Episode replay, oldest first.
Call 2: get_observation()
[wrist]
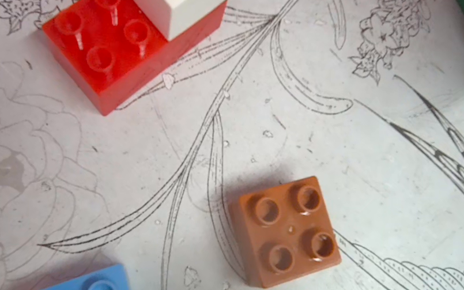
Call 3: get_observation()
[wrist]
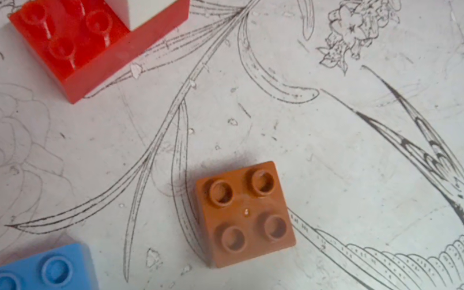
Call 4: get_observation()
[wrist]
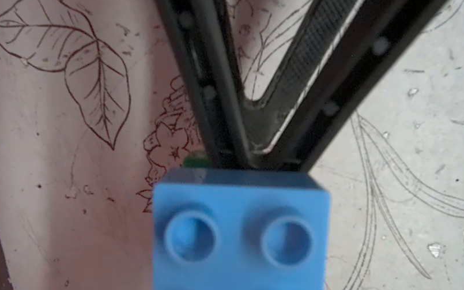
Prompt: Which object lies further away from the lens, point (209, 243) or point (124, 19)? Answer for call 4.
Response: Probably point (124, 19).

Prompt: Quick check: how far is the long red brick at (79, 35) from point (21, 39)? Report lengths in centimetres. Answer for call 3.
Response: It's about 3.5 cm.

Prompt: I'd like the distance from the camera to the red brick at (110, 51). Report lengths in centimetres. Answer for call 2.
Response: 14.1 cm.

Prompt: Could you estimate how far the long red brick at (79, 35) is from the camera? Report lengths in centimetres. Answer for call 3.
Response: Roughly 15.3 cm.

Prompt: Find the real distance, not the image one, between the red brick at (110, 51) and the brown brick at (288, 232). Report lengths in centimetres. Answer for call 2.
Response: Somewhere around 8.8 cm.

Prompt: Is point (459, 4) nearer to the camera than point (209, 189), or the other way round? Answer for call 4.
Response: The closer one is point (209, 189).

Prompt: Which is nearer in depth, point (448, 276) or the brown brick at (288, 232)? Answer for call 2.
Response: The brown brick at (288, 232) is closest.

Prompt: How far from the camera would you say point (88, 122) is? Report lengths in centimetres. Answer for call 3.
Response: Roughly 16.5 cm from the viewpoint.

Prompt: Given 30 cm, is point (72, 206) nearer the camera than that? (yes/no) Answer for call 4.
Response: Yes.

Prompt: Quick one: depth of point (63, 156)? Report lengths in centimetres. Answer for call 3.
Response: About 15.9 cm from the camera.

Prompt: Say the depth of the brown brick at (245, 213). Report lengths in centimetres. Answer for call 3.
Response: Roughly 14.4 cm.

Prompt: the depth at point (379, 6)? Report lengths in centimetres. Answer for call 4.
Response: 7.4 cm or so.

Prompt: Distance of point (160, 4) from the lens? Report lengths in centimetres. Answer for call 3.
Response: That's 15.7 cm.

